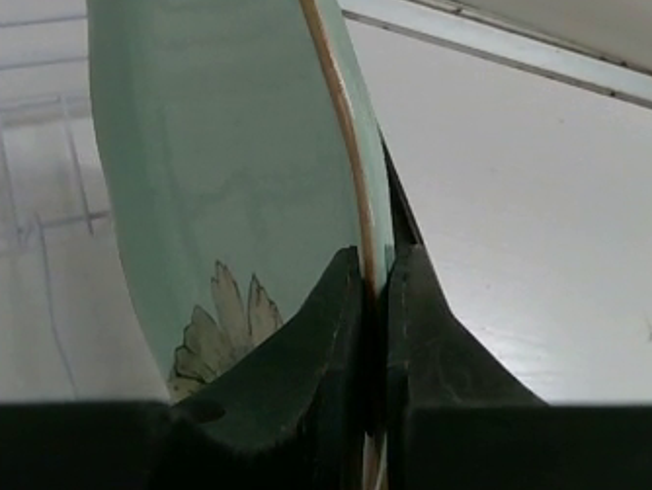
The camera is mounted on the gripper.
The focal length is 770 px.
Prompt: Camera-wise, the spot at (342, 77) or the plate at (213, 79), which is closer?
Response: the spot at (342, 77)

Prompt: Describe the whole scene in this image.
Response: Dark gripper fingers are closed on the brown rim of a pale green dish with a flower-like design. Behind it is a plain white surface, with what looks like a thin wire rack on the left.

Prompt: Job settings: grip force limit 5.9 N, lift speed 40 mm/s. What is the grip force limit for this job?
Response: The grip force limit is 5.9 N.

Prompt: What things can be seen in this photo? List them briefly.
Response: Dish, gripper fingers, white surface, wire rack

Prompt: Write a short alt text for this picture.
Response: A dark gripper pinches the brown-edged rim of a pale green dish decorated with petals.

